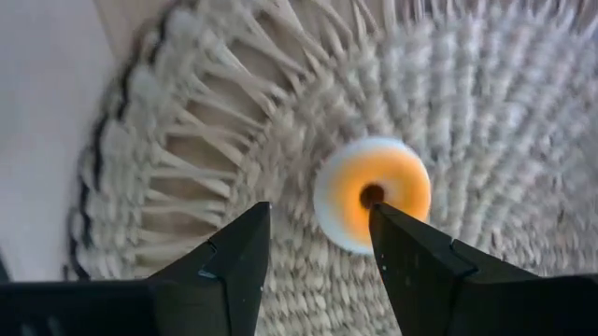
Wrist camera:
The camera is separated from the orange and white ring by 12 centimeters.
